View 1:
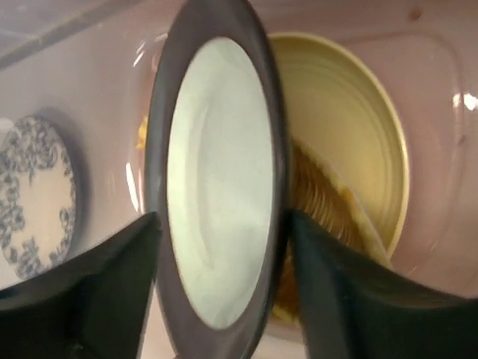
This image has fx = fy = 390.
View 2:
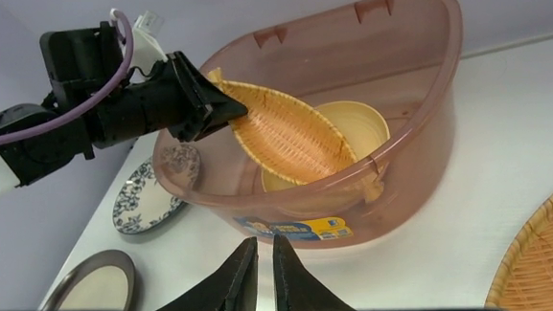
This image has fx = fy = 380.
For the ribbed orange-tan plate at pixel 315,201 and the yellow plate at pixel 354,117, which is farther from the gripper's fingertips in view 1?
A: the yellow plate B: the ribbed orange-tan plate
A
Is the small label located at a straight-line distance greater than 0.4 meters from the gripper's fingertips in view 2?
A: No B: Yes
A
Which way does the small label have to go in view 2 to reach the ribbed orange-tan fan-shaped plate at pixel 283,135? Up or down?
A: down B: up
B
